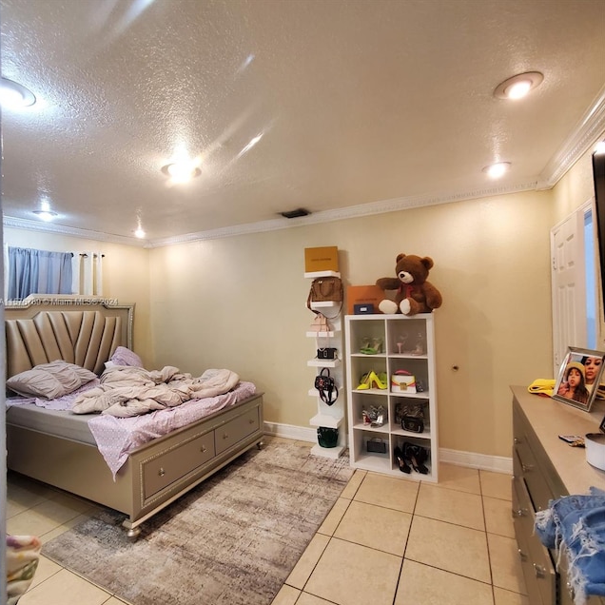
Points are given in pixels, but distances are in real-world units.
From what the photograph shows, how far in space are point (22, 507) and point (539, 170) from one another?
15.0 ft

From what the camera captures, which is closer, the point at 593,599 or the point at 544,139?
the point at 593,599

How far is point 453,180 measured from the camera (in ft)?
8.28

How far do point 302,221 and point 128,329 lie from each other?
255cm

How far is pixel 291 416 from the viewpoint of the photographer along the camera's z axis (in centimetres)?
354

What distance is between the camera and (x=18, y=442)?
260 centimetres

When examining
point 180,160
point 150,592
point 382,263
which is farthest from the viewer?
point 382,263

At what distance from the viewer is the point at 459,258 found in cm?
281

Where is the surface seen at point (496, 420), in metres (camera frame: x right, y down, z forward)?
(1.62, 0.99, 2.70)

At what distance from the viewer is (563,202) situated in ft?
7.41

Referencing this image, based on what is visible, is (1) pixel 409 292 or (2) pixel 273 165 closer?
(2) pixel 273 165

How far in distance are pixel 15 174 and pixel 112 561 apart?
2.53 metres

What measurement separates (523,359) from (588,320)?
0.83m

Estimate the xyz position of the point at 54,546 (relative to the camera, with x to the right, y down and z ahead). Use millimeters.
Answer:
(-1523, 1498, 1977)

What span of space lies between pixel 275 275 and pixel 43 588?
9.24 ft

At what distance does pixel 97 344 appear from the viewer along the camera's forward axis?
11.8 ft

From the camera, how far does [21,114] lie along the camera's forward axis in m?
1.53

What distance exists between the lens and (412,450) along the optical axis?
2761 mm

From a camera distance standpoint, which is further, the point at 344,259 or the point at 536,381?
the point at 344,259

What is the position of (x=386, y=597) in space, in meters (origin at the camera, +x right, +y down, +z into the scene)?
(0.41, 1.44, 1.57)

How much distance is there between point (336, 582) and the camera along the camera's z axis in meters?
1.67

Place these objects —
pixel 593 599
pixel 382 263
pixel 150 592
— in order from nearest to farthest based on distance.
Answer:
pixel 593 599 < pixel 150 592 < pixel 382 263

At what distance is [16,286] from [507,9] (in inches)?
161
